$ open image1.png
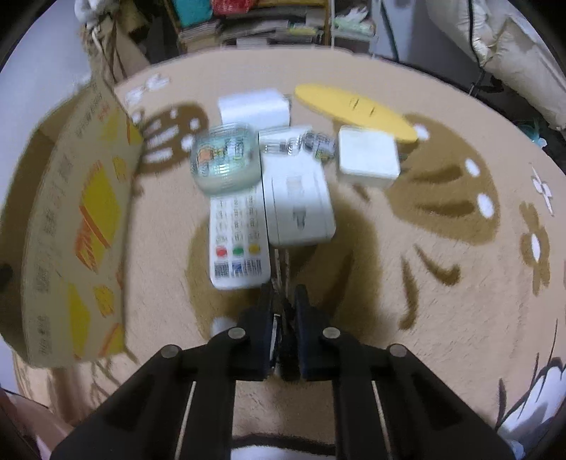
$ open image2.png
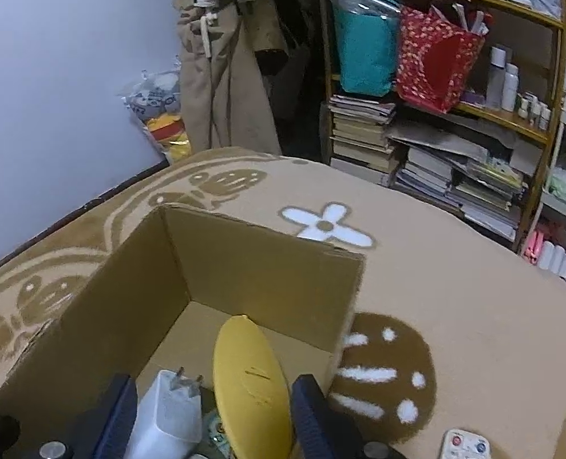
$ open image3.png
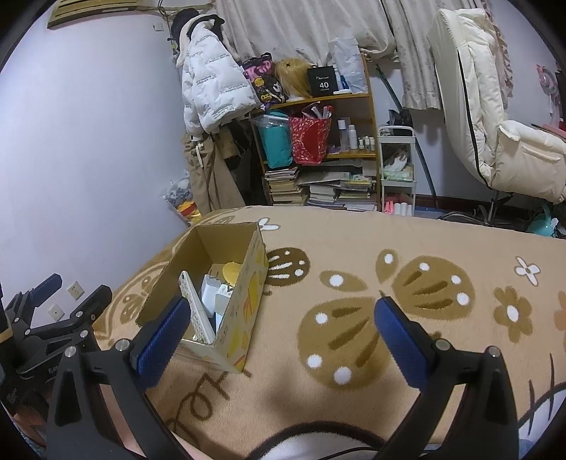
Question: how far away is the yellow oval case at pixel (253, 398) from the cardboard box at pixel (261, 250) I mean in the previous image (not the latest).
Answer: 0.092 meters

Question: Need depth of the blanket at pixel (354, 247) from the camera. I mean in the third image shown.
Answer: 0.447 meters

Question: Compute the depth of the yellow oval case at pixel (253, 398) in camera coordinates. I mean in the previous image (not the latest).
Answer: 0.188 meters

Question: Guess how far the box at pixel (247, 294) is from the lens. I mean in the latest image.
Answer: 0.317 meters

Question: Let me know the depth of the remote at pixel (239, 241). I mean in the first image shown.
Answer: 0.149 meters

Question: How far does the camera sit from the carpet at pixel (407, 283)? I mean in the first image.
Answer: 0.143 meters

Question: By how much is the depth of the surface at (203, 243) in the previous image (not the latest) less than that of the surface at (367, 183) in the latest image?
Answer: 0.864 meters

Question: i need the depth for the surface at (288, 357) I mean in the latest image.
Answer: 0.280 meters

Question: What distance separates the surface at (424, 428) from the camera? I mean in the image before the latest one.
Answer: 0.212 meters

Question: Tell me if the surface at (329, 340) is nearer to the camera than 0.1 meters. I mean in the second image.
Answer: no

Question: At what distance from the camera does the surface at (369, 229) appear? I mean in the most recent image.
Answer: 0.491 meters

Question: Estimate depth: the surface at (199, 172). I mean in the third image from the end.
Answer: 0.142 meters

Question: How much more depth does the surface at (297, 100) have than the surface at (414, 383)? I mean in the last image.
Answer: 0.920 meters

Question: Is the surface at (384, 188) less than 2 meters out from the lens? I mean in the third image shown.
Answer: yes

